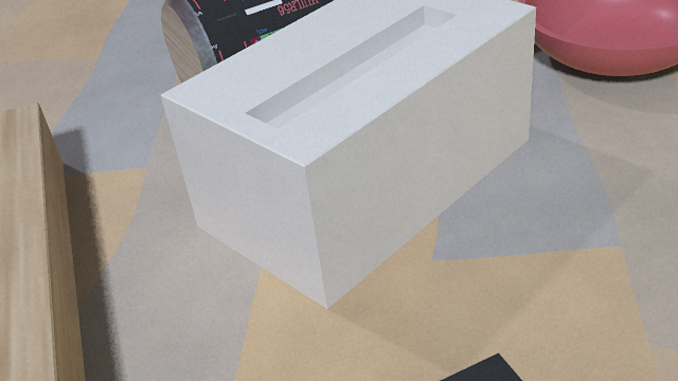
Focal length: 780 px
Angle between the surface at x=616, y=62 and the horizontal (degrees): 64
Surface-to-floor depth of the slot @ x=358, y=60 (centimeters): 0.7
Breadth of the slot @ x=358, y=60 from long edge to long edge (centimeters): 1.4
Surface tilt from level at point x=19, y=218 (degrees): 0
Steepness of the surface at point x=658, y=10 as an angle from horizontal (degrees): 43
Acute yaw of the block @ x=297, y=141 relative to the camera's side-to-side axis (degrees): 47
